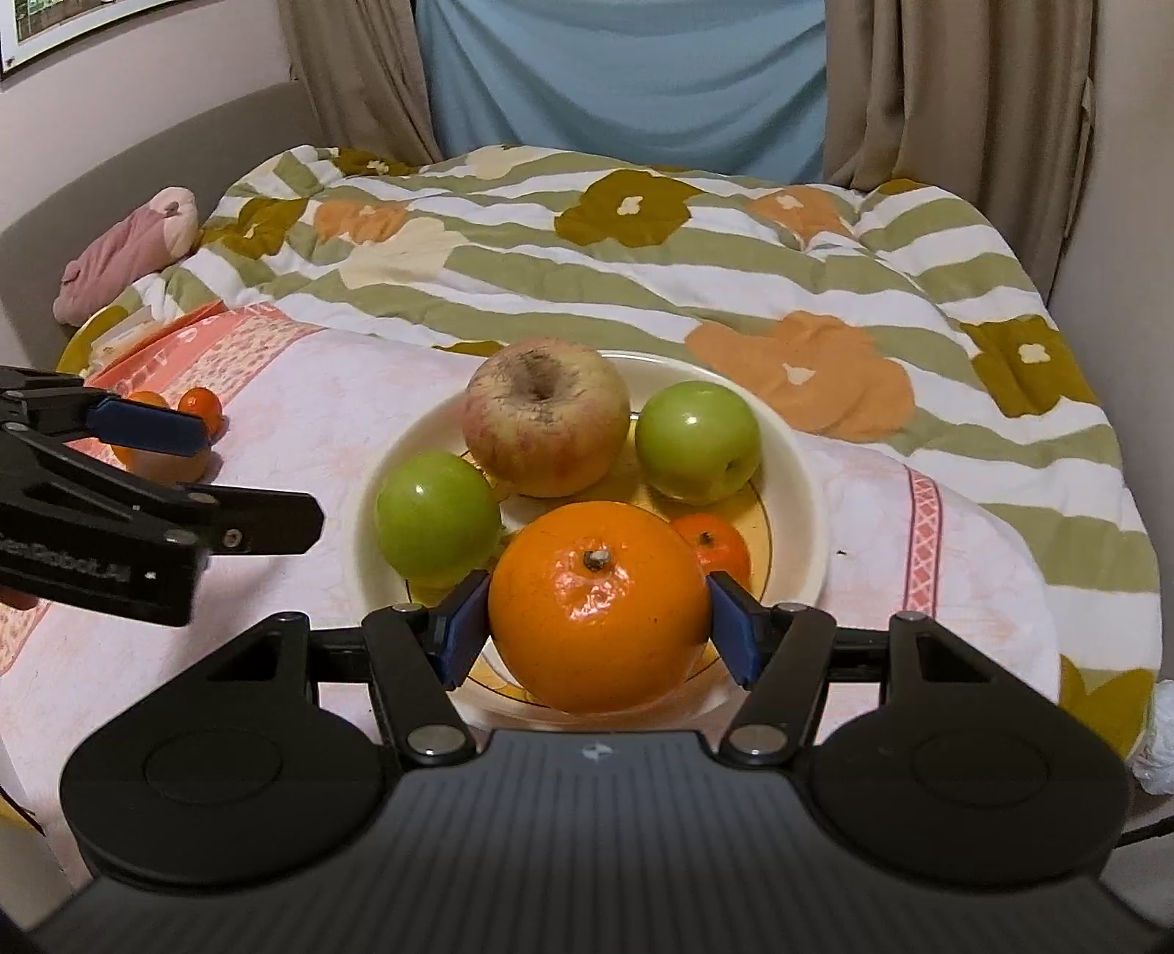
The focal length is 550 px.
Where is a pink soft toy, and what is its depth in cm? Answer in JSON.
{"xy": [156, 233], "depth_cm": 80.2}
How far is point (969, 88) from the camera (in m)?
0.704
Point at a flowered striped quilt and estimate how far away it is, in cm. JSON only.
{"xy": [882, 319], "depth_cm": 62.8}
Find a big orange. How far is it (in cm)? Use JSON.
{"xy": [596, 594], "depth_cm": 11.5}
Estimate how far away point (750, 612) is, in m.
0.105
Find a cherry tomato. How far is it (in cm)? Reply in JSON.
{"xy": [719, 548], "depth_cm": 19.5}
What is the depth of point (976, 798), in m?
0.038
